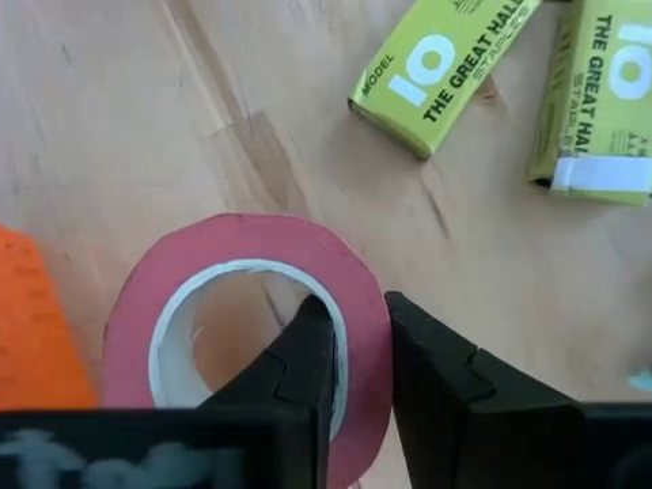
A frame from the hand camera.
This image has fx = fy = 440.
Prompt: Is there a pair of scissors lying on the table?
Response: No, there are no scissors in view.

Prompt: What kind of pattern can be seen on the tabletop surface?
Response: Wood grain with darker streaks

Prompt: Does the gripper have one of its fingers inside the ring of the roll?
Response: Yes, one black finger reaches into the roll's open center.

Prompt: Determine whether the red-pink tape roll @ (242, 338) is positioned at a distance of less than 70mm from the camera.
Response: no

